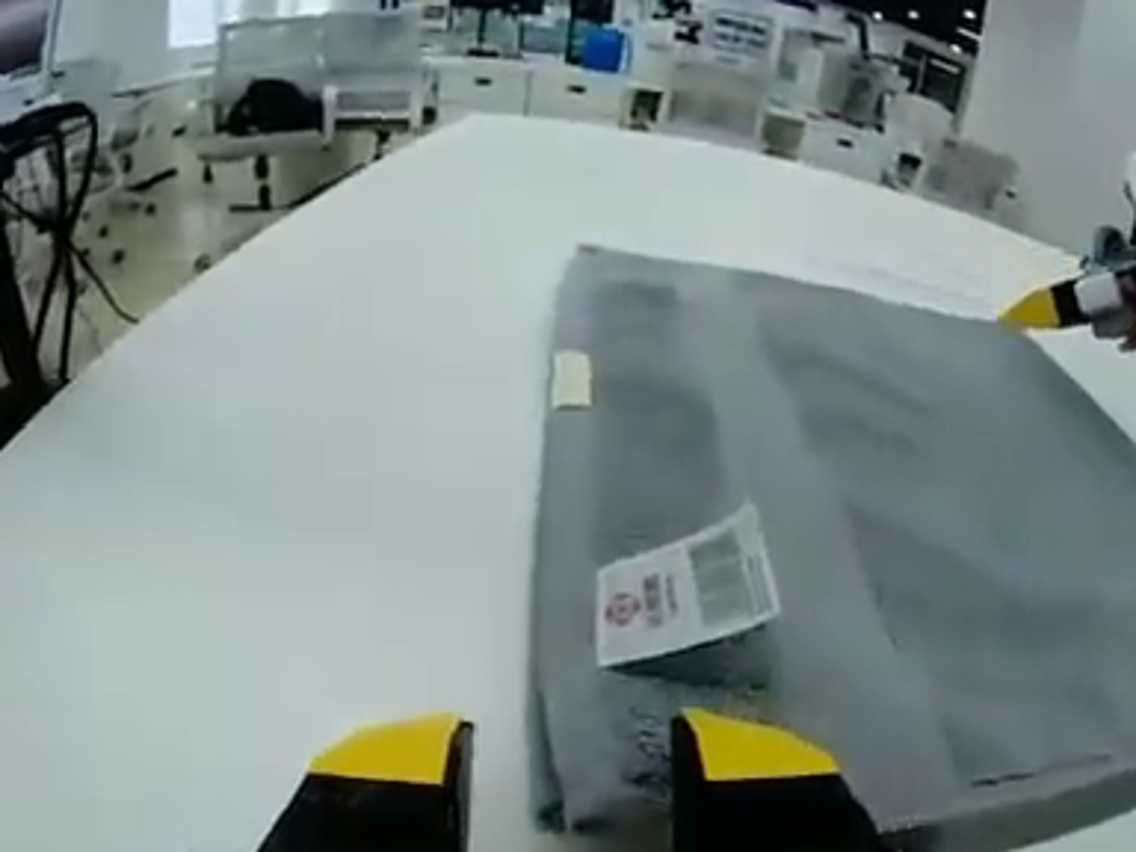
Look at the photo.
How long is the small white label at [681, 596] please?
End to end, the small white label at [681, 596] spans about 2 inches.
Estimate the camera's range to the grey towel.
Measured from the camera, the grey towel is 7 inches away.
